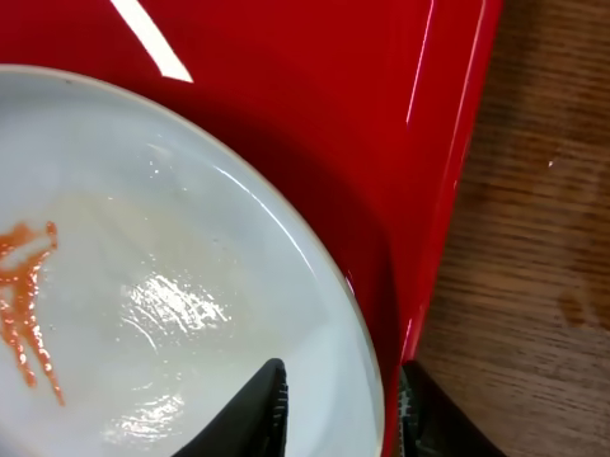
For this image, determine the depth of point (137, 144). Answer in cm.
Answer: Somewhere near 11.5 centimeters.
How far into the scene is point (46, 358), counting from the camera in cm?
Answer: Close to 15.4 centimeters.
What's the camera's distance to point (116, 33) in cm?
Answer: I'd estimate 12.1 centimeters.
